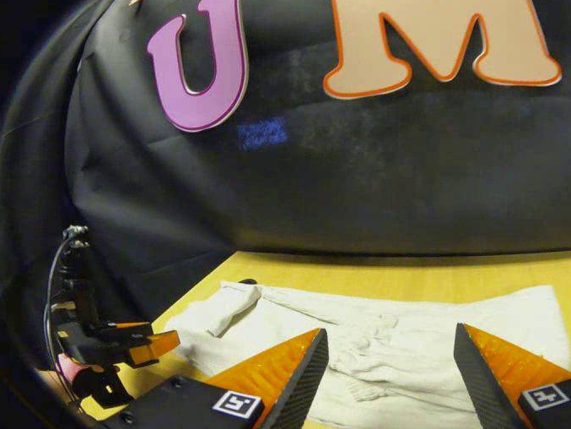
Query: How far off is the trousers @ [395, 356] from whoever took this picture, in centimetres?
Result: 25.5
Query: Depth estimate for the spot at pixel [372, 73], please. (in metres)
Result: 0.320
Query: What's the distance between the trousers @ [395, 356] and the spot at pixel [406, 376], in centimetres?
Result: 3.8
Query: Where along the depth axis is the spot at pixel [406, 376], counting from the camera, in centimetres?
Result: 21.8
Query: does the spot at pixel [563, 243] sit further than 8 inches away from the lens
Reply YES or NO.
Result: YES.
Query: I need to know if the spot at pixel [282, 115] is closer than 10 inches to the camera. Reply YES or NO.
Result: NO.
